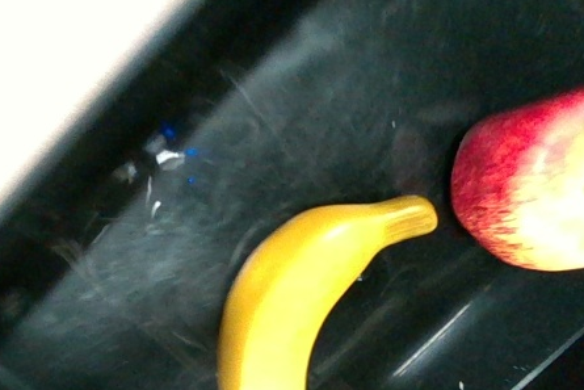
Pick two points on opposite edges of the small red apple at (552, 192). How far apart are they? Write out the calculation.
Real span: about 6.0 cm
Edge pixels: (552, 99), (552, 269)
Apparent span = 269 - 99 = 170 px
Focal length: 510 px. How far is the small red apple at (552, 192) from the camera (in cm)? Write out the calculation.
Depth = focal length * real span / apparent span = 510 * 6.0 / 170 = 18.0 cm
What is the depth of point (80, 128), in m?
0.165
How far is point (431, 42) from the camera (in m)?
0.217
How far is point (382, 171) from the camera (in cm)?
22.9
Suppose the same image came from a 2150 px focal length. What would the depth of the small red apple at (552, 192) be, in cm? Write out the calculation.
Depth = focal length * real span / apparent span = 2150 * 6.0 / 170 = 75.9 cm
